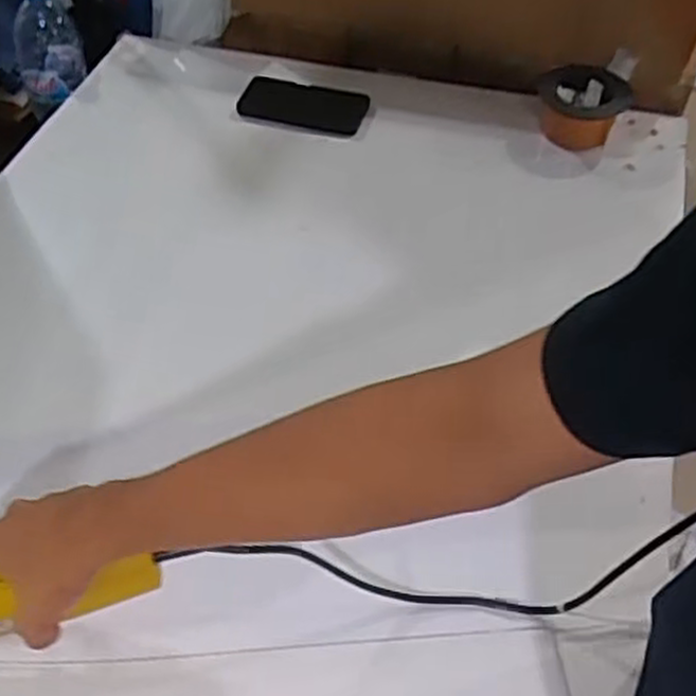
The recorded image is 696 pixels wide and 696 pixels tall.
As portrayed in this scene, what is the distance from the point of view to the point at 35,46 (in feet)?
3.659

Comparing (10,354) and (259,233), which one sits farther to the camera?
(259,233)

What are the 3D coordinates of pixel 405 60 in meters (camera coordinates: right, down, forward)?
(0.072, -0.370, 1.046)

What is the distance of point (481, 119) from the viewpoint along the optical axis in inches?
40.17

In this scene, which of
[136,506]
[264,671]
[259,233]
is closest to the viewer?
[136,506]

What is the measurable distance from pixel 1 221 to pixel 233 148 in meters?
0.312

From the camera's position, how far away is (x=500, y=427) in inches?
15.99

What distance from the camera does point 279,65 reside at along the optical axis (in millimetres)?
1087

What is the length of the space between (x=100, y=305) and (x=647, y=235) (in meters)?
0.652

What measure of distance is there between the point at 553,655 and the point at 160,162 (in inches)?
29.76

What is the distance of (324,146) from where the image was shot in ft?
3.343

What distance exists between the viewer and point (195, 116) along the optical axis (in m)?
1.086

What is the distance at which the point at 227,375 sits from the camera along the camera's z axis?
77.4cm

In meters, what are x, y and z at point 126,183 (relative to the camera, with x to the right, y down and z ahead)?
(-0.290, -0.215, 1.031)

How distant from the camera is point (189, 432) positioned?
74.4 centimetres

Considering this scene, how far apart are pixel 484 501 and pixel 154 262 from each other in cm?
67.6

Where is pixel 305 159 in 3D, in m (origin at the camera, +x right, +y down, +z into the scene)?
(-0.055, -0.240, 1.023)

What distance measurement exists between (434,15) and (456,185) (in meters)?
0.230

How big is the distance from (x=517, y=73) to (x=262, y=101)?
0.332 metres

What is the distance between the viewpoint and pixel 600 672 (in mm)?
613

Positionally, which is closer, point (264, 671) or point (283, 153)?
point (264, 671)

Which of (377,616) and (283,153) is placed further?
(283,153)

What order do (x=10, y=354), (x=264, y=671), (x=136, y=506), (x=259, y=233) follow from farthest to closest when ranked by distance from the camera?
(x=259, y=233) → (x=10, y=354) → (x=264, y=671) → (x=136, y=506)
